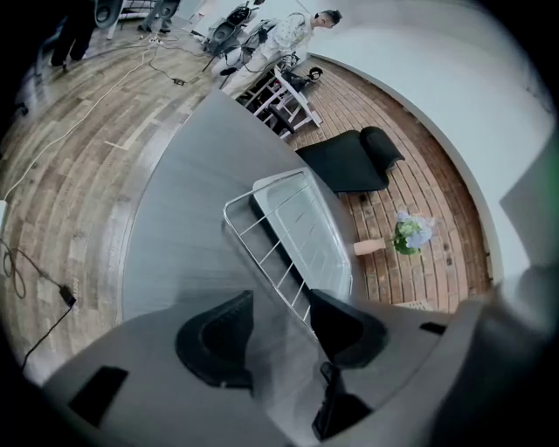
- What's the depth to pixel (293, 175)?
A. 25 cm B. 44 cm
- A.
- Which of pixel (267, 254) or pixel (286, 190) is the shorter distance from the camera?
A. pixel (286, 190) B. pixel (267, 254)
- B.
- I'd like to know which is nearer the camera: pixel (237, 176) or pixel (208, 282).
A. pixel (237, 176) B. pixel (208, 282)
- B.
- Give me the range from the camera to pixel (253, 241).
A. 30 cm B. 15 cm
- B.
